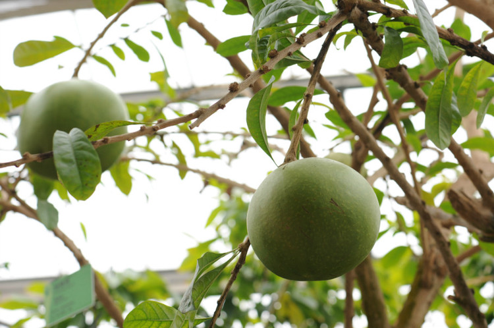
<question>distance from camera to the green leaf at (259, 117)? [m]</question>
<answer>0.815 m</answer>
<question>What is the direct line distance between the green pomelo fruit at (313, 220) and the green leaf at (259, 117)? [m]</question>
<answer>0.138 m</answer>
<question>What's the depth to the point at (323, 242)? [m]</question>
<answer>0.748 m</answer>
